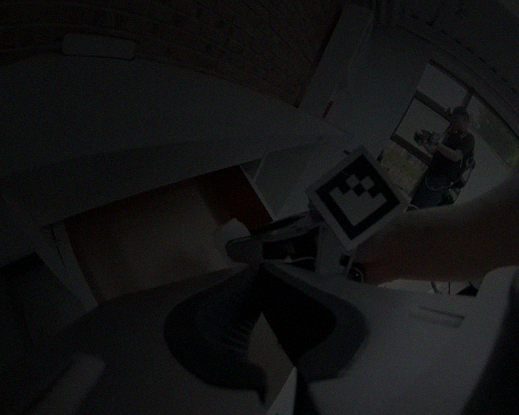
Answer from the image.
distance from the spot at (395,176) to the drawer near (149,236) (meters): 3.495
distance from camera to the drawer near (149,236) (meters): 0.246
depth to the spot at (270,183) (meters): 0.909
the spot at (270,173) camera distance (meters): 0.878
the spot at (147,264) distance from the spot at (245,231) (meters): 0.162
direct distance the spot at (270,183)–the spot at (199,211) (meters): 0.621
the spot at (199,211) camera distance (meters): 0.331
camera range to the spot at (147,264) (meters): 0.227
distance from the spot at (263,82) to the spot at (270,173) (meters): 0.622
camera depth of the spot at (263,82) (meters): 0.907
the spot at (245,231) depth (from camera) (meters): 0.223
